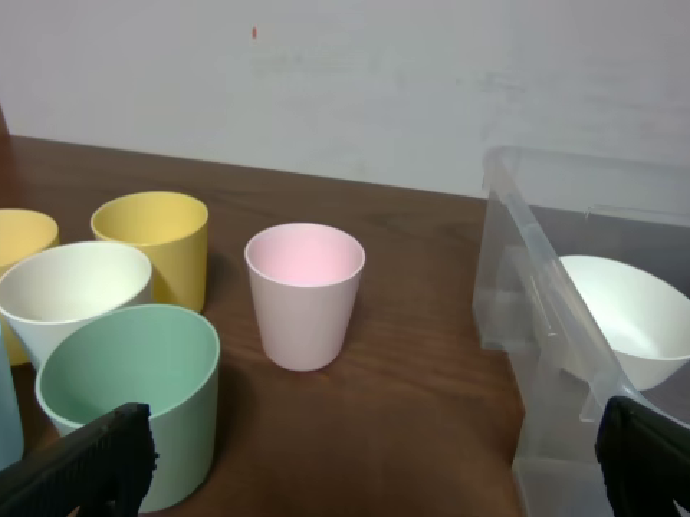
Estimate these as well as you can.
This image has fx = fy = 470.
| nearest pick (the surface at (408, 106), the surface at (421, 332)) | The surface at (421, 332) |
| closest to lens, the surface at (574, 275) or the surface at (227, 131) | The surface at (574, 275) |
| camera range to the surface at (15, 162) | 0.594 m |
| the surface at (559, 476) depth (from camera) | 0.211 m |
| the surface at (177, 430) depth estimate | 0.215 m |
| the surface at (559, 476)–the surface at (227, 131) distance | 0.548 m |
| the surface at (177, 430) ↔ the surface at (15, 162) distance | 0.542 m |
